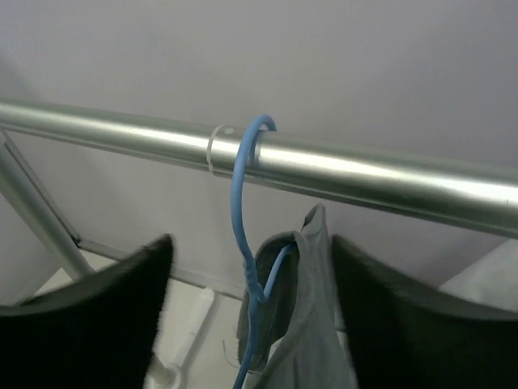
1. In this picture, how far from the camera is the rail at [364, 173]?
(A) 410 mm (B) 93 mm (C) 44 mm (D) 195 mm
B
2. Sideways distance, fingertips to the rail at [364, 173]?
(A) right: 35 mm (B) left: 35 mm
A
